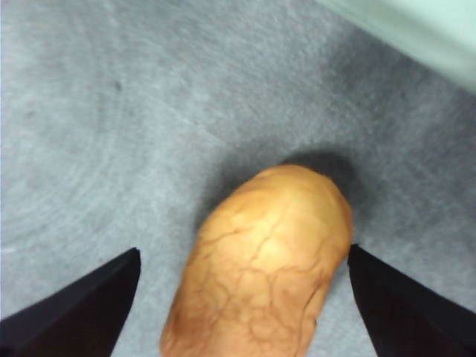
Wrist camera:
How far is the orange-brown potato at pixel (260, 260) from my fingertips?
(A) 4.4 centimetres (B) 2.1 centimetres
B
